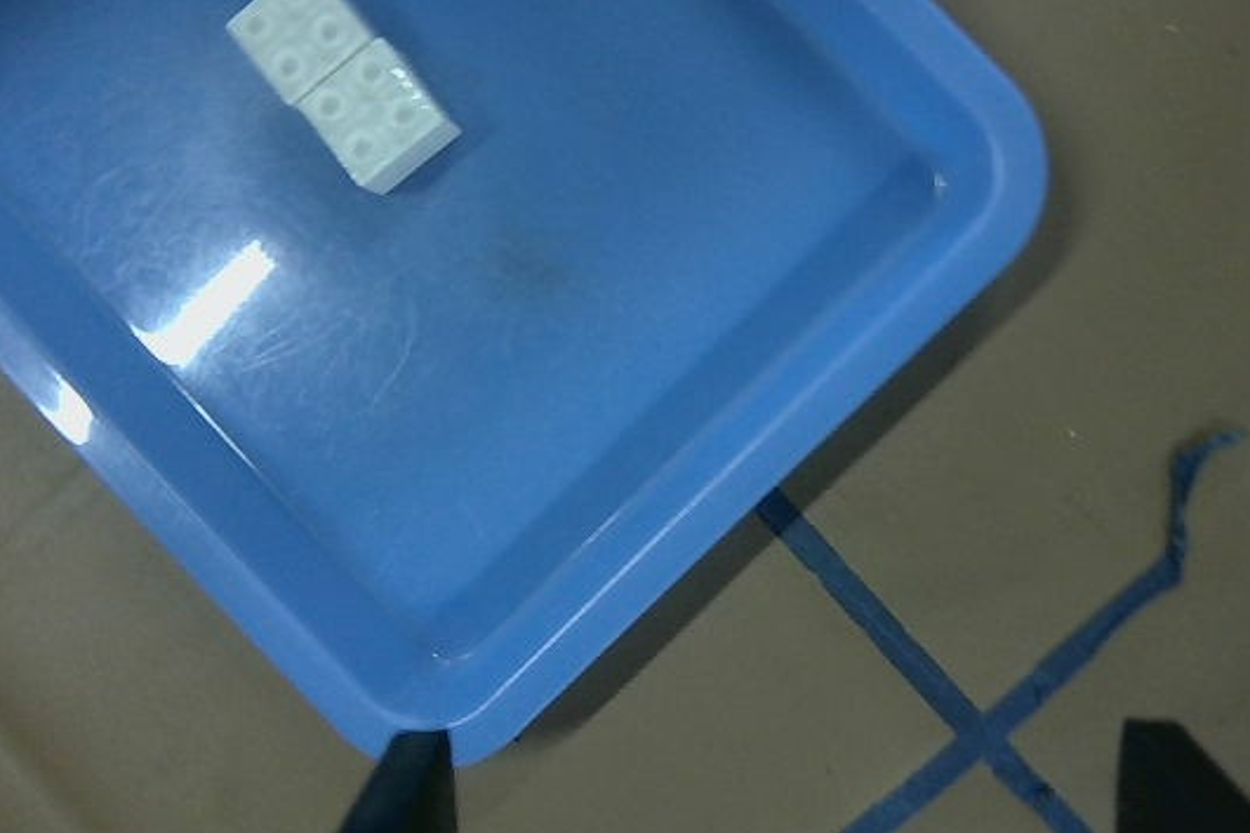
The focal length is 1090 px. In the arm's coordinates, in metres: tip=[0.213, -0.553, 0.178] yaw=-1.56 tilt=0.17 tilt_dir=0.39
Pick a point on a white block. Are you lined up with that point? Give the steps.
White block: at (373, 109)
Going straight down, the gripper lands at: (777, 568)
Offset right in the picture ≈ -0.116 m
Offset up in the picture ≈ 0.141 m
Picture right, in the arm's axes = (cos(yaw), sin(yaw)) = (cos(-1.56), sin(-1.56)) = (0.011, -1.000)
Picture up, in the arm's axes = (-sin(yaw), cos(yaw)) = (1.000, 0.011)
Move = offset right × picture right + offset up × picture up = -0.116 × (0.011, -1.000) + 0.141 × (1.000, 0.011) = (0.140, 0.118) m
Target = tip + move = (0.213, -0.553) + (0.140, 0.118) = (0.353, -0.435) m
Length of the move = √(0.140² + 0.118²) = 0.183 m
Lined up (within 0.02 m)? 0.183 ≥ 0.02, so no
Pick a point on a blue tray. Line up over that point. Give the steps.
Blue tray: at (436, 424)
Going straight down, the gripper lands at: (777, 568)
Offset right in the picture ≈ -0.105 m
Offset up in the picture ≈ 0.047 m
Picture right, in the arm's axes = (cos(yaw), sin(yaw)) = (cos(-1.56), sin(-1.56)) = (0.011, -1.000)
Picture up, in the arm's axes = (-sin(yaw), cos(yaw)) = (1.000, 0.011)
Move = offset right × picture right + offset up × picture up = -0.105 × (0.011, -1.000) + 0.047 × (1.000, 0.011) = (0.046, 0.106) m
Target = tip + move = (0.213, -0.553) + (0.046, 0.106) = (0.259, -0.447) m
Length of the move = √(0.046² + 0.106²) = 0.116 m
Lined up before the move (within 0.02 m)? 0.116 ≥ 0.02, so no
